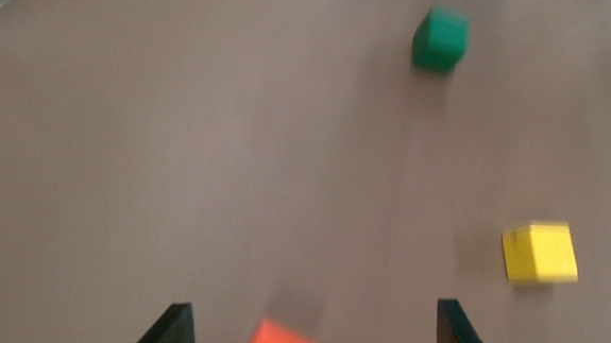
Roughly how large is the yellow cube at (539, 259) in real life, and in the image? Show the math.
Actual size ≈ 5.9 cm
Endpoints: (538, 222), (541, 282)
Apparent size = √((541 − 538)² + (282 − 222)²) = 60 px
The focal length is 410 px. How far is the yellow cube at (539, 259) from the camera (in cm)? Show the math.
Distance from the camera = focal length × actual size ÷ apparent size = 410 × 5.9 ÷ 60 = 40.3 cm
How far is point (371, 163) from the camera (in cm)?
44.7
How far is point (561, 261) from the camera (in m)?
0.41
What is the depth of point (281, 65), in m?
0.46
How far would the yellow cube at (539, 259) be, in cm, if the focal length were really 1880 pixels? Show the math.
Distance from the camera = focal length × actual size ÷ apparent size = 1880 × 5.9 ÷ 60 = 184.9 cm
